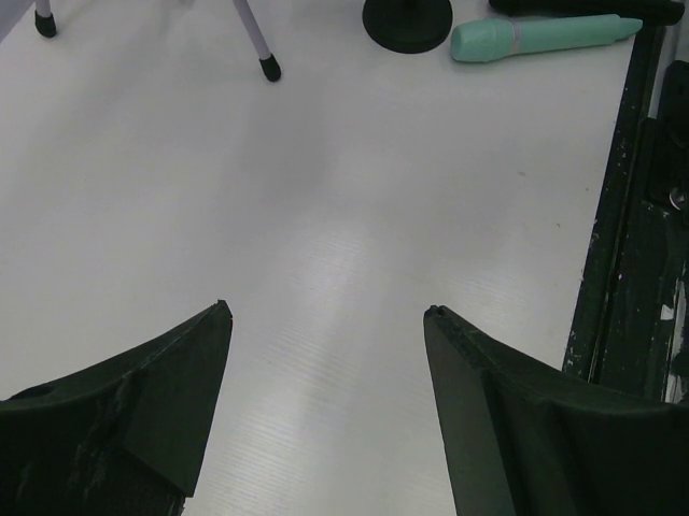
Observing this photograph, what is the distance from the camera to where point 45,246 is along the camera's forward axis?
41.6 cm

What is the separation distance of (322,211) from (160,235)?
0.17 m

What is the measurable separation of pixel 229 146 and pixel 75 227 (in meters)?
0.18

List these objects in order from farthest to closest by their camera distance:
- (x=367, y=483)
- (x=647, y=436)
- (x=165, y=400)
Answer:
1. (x=367, y=483)
2. (x=165, y=400)
3. (x=647, y=436)

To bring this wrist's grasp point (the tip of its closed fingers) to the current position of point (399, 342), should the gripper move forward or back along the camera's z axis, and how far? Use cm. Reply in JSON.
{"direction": "forward", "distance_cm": 25.0}

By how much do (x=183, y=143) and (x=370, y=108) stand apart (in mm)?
211

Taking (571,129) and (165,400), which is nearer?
(165,400)

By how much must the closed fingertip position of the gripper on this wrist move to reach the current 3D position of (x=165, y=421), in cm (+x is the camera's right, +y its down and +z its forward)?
(-3.5, 1.8, -5.3)

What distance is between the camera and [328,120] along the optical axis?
470 millimetres

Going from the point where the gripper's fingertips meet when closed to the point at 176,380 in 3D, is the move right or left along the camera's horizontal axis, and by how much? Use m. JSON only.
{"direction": "left", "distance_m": 0.035}

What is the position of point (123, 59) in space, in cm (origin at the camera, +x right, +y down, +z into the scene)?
(-26.2, -23.8, 48.7)

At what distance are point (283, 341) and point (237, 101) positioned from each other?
276 mm

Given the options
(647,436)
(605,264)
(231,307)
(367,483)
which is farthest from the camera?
(605,264)

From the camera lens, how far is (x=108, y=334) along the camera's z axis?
0.39 m

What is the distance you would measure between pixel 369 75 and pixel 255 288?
0.28m

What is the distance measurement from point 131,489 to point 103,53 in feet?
1.83

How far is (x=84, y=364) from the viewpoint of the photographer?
0.38m

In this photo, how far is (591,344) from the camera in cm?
40.8

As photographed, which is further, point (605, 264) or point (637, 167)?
point (637, 167)

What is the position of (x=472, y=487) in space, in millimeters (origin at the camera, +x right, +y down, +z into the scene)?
(29, 53, 99)

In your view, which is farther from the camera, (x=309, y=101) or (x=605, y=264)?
(x=309, y=101)

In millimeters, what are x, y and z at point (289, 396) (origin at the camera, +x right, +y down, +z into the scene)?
(-53, 121, 381)

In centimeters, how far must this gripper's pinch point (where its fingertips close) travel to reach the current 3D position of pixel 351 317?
25.8

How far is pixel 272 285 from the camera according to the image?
41.2cm

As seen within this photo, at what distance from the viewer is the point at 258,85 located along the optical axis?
1.580 ft

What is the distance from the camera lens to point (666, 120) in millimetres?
476

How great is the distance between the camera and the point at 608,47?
51.5 centimetres
